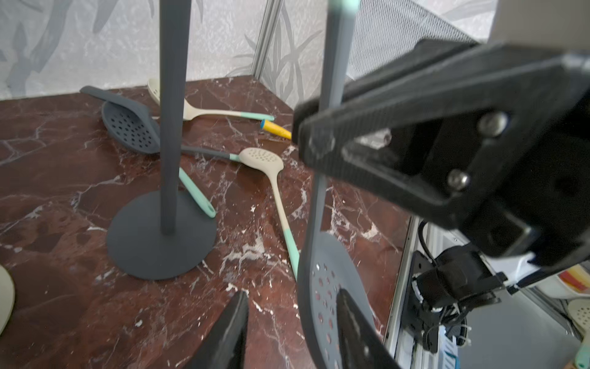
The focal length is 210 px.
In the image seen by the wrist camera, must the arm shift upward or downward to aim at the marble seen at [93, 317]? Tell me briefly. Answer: Down from the camera's view.
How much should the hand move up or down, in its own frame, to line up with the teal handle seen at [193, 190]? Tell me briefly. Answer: Go 3.2 inches down.
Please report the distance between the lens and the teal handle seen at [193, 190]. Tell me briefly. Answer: About 13.8 inches from the camera.
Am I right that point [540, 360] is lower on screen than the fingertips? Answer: Yes.
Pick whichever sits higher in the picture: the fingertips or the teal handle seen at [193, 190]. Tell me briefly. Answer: In the picture, the teal handle seen at [193, 190] appears higher than the fingertips.
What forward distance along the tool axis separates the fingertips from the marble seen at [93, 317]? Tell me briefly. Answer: 3.1 inches more.
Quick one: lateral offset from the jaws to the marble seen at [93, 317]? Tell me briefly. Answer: Roughly 8.8 inches left for the marble seen at [93, 317].
